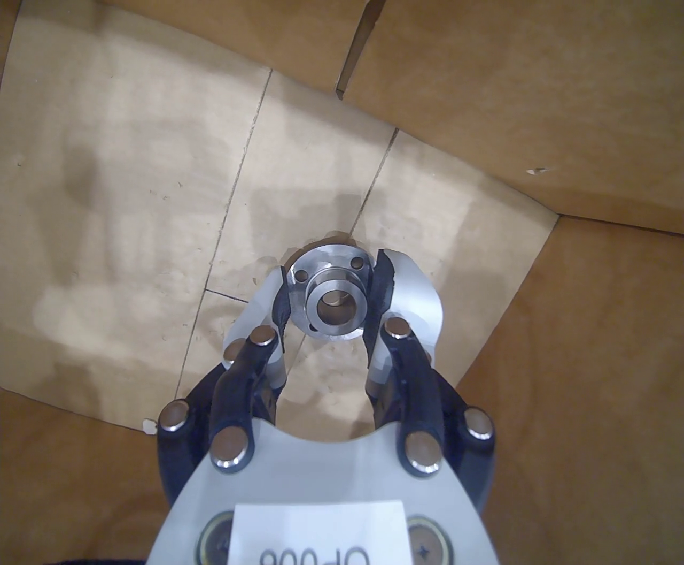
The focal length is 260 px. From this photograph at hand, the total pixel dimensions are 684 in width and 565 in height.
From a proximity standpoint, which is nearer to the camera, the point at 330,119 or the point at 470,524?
the point at 470,524

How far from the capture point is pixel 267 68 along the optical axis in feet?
0.35

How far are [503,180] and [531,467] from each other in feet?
0.46

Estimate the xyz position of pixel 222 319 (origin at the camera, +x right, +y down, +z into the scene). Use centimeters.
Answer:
(-6.1, 2.5, 14.1)

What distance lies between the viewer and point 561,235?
0.13m

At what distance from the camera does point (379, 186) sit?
4.96 inches

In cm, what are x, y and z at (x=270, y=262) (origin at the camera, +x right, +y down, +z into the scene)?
(-3.3, -0.5, 13.4)

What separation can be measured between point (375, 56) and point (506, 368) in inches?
6.41

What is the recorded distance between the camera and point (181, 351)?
14.5 cm

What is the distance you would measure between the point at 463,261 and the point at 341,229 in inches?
2.81

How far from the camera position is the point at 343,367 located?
157 mm

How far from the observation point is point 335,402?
0.17 m

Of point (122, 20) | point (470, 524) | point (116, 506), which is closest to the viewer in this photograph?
point (470, 524)

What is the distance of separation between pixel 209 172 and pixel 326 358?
11.7cm

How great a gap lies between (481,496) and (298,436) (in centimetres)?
14.2

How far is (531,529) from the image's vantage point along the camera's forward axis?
100 mm

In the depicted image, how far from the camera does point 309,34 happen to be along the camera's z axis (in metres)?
0.07

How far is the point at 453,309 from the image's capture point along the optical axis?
15.1 centimetres

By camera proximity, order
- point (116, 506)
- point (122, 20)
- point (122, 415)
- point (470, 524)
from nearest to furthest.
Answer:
point (470, 524) < point (122, 20) < point (116, 506) < point (122, 415)

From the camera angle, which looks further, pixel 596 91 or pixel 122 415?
pixel 122 415

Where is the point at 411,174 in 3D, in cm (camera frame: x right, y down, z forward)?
(3.9, -4.8, 12.5)
